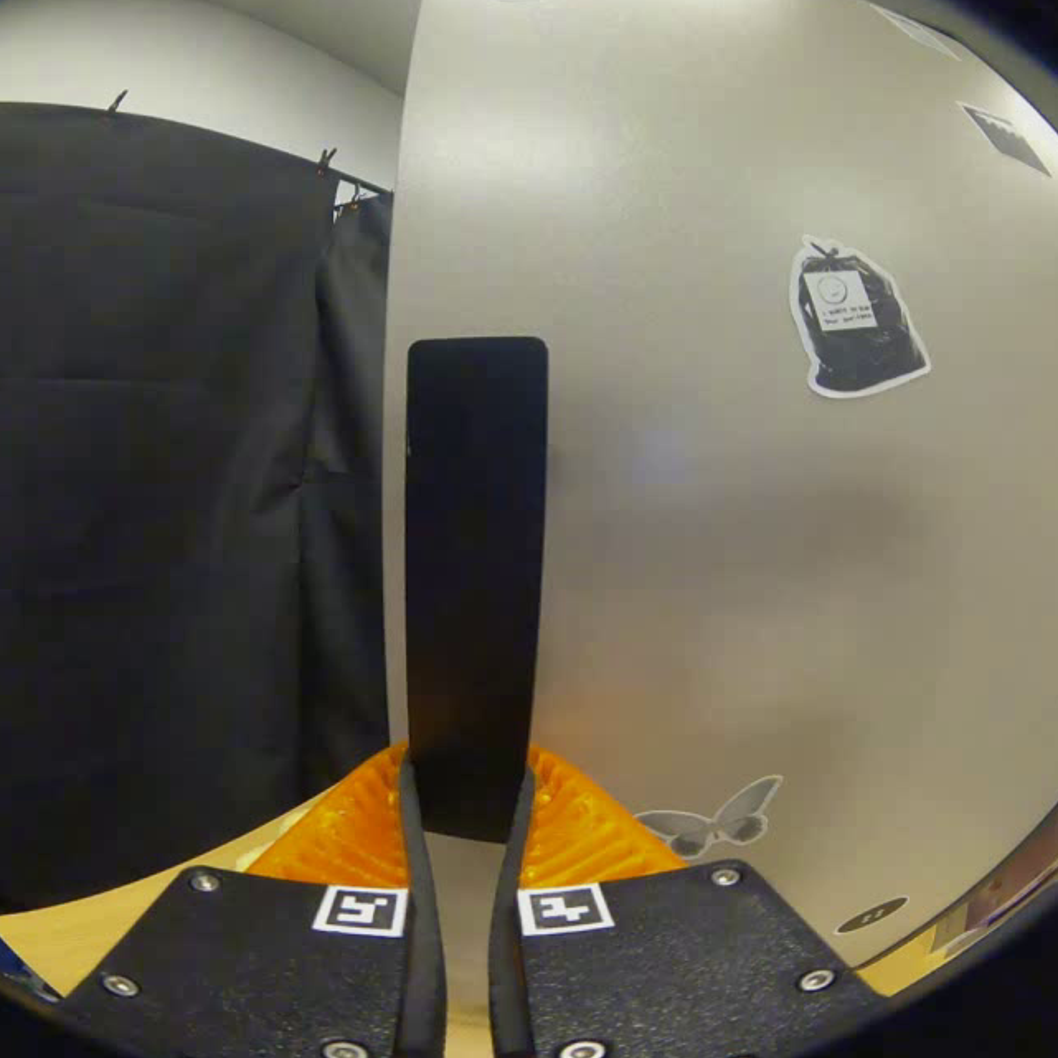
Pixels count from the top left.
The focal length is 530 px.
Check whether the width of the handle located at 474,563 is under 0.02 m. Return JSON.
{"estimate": false}
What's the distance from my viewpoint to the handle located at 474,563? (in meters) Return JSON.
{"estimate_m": 0.123}
